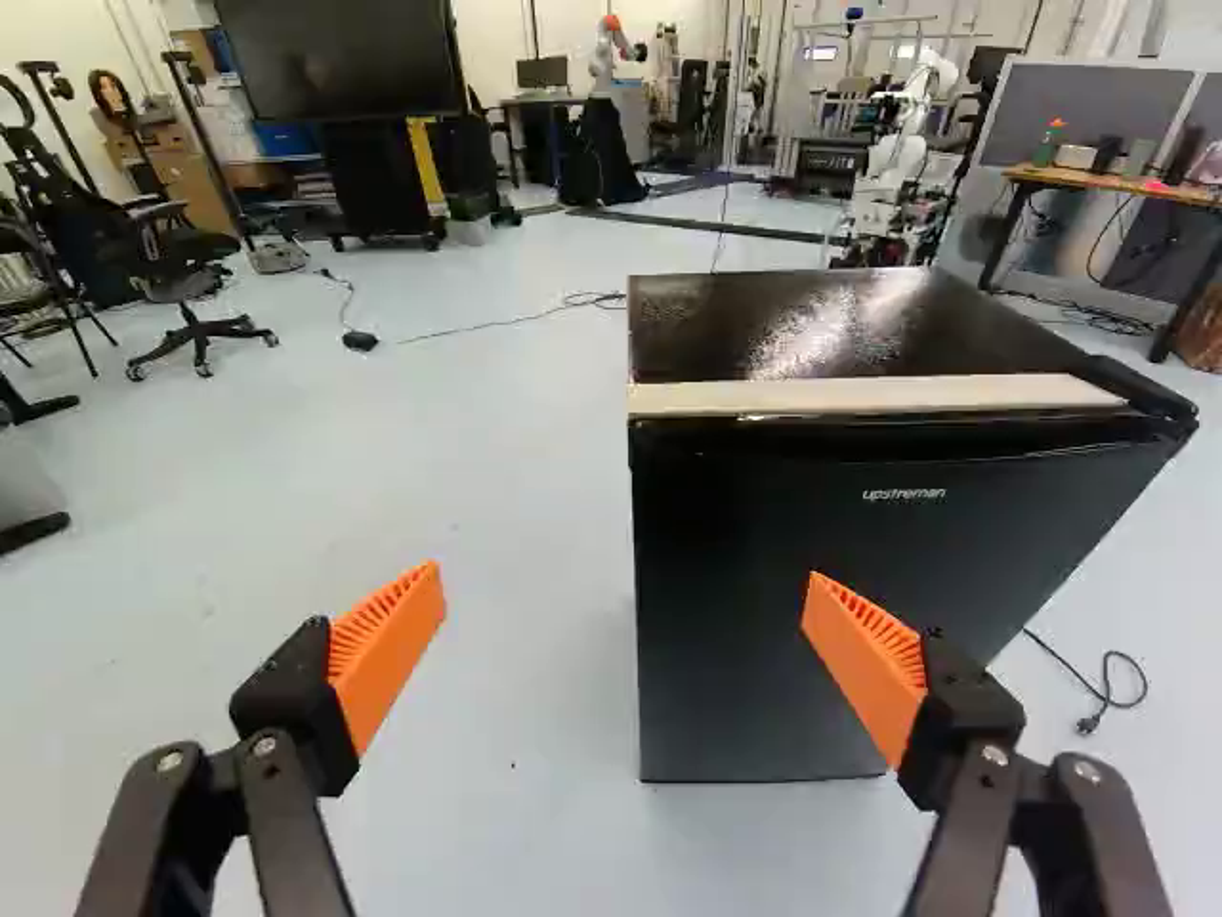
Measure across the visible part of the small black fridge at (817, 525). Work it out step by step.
Real size ≈ 44.6 cm
Edges: (635, 531), (1122, 515)
Apparent size = sqrt((1122 - 635)^2 + (531 - 515)^2) = 487 px
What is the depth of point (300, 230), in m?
4.372
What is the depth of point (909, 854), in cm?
73.9
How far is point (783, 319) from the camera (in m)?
0.525
